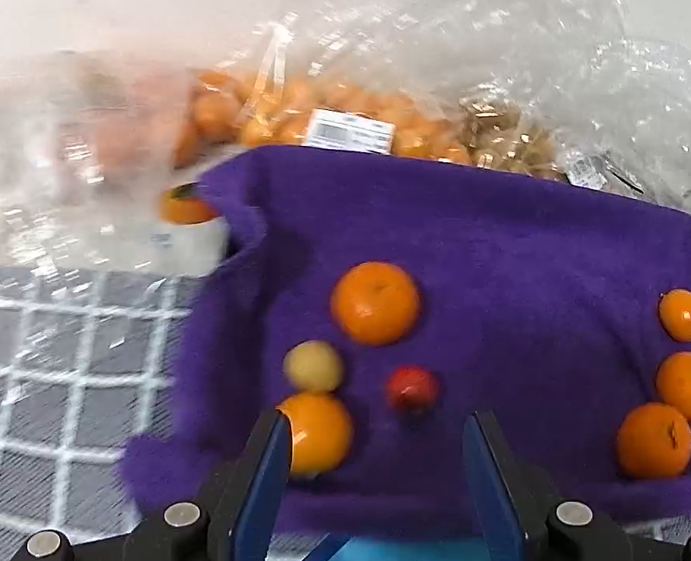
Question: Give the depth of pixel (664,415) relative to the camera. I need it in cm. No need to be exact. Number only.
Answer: 19

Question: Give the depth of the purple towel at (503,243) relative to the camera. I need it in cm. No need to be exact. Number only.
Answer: 30

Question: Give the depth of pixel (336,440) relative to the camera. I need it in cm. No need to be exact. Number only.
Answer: 19

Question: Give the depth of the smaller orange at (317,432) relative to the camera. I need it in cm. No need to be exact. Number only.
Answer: 18

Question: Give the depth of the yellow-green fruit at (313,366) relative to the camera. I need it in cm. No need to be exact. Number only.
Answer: 21

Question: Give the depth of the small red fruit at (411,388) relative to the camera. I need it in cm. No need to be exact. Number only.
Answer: 21

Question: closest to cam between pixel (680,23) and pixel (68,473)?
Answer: pixel (68,473)

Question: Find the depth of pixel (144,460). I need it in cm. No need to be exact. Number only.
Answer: 15

